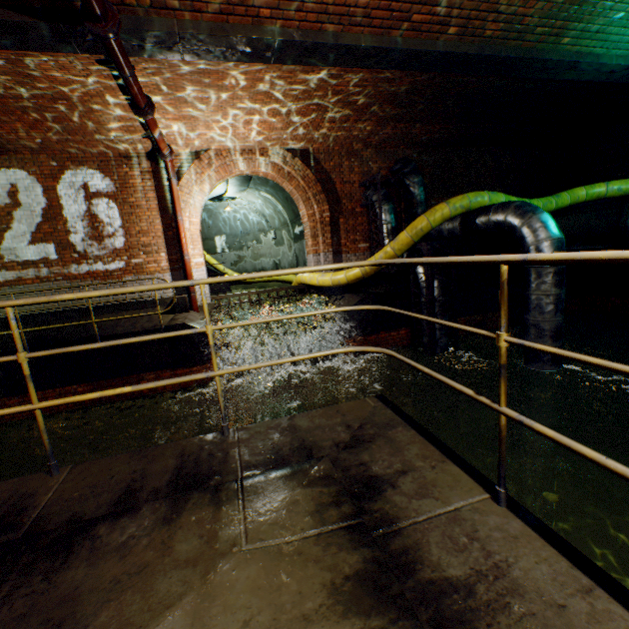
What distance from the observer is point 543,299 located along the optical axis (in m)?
5.94

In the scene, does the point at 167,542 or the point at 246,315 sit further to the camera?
the point at 246,315

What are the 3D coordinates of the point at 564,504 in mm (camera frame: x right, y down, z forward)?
(6085, 4630, 7790)

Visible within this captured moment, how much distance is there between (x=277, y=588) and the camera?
1246 millimetres

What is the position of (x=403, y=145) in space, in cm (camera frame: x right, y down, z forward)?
(278, -527, 1000)

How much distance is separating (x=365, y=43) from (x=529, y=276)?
4830 millimetres

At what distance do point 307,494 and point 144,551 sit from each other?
0.81 metres

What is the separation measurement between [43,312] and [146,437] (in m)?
4.36

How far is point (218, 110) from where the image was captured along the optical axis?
278 inches

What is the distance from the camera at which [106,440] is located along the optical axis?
6.90 metres

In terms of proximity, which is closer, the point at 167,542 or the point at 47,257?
the point at 167,542

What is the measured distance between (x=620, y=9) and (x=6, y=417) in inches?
503

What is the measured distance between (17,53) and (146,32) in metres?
2.11

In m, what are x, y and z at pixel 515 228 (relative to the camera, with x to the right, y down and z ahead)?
(3.90, -1.68, 6.24)

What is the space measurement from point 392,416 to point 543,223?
5.32 m

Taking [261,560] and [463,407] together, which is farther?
[463,407]

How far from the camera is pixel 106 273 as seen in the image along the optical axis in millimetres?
8392

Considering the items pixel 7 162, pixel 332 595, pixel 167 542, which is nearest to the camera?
pixel 332 595

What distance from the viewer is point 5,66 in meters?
4.81

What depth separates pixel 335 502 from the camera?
169cm

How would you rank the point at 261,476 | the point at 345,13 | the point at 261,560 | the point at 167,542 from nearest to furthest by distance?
the point at 261,560 → the point at 167,542 → the point at 261,476 → the point at 345,13

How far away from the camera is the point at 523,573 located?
53.3 inches

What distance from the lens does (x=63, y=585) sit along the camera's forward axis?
135cm
